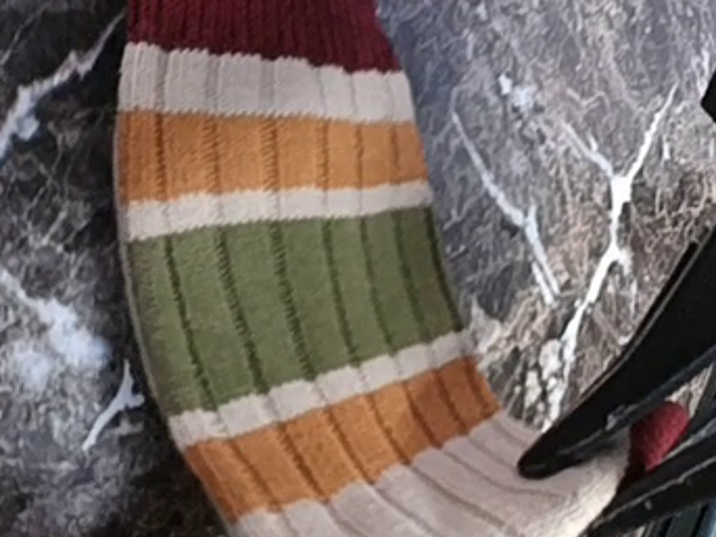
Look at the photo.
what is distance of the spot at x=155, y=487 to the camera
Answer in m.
about 0.129 m
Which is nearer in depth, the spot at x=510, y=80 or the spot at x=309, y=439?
the spot at x=309, y=439
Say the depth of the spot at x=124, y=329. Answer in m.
about 0.129 m
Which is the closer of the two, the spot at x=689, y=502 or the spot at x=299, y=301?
the spot at x=689, y=502
